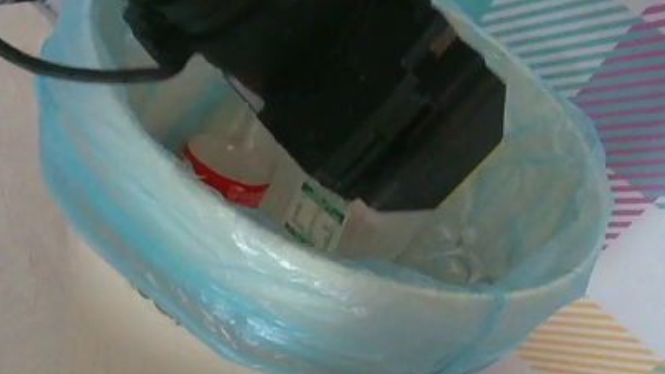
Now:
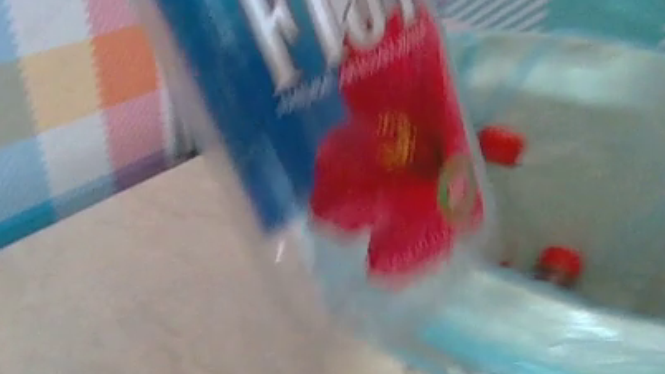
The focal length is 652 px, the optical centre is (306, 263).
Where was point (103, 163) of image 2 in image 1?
out of view
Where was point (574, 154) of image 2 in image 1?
hidden
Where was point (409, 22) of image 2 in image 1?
moved
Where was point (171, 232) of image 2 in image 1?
out of view
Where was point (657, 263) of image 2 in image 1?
[421, 224]
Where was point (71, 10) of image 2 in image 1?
out of view
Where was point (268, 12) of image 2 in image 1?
out of view
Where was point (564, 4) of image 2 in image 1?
out of view
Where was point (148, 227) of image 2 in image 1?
out of view
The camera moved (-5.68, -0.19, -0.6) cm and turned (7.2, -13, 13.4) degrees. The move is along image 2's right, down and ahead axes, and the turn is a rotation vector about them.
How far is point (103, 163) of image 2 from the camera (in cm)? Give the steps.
In image 1: out of view, so can't triangulate
Depth ≈ 81.3 cm
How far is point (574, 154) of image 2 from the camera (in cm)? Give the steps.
In image 1: hidden, so can't triangulate
Depth ≈ 44.4 cm
